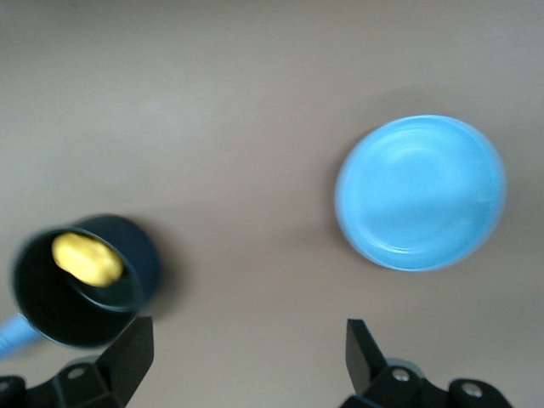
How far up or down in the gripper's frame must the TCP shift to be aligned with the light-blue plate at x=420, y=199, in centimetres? 3.6 up
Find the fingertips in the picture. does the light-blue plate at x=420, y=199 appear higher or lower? higher
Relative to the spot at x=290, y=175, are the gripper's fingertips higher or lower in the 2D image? lower
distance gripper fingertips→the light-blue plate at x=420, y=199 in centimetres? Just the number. 34.4
